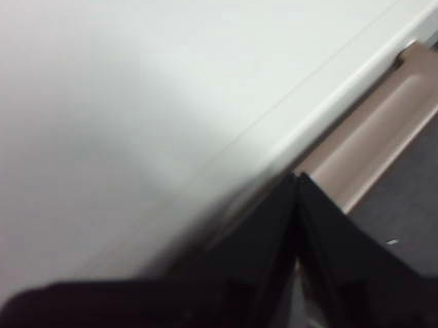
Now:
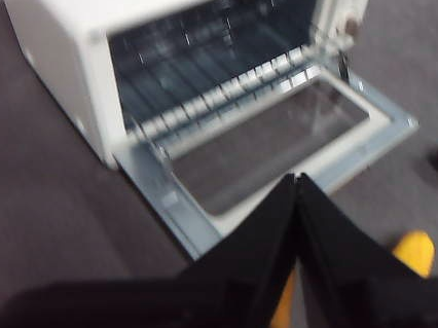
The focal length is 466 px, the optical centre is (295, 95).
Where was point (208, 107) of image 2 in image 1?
hidden
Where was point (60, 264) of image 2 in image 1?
out of view
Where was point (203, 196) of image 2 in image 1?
out of view
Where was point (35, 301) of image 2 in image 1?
on the gripper
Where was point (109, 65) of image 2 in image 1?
out of view
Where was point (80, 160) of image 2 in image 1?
out of view
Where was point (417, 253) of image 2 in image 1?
out of view
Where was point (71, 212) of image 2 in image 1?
out of view
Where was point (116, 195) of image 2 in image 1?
out of view
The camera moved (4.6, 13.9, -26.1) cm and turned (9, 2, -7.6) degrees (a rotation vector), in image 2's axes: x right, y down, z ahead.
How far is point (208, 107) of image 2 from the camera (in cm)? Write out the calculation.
In image 1: hidden, so can't triangulate
Depth: about 52.2 cm
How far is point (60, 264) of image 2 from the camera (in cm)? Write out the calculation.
In image 1: out of view, so can't triangulate
Depth: about 42.4 cm
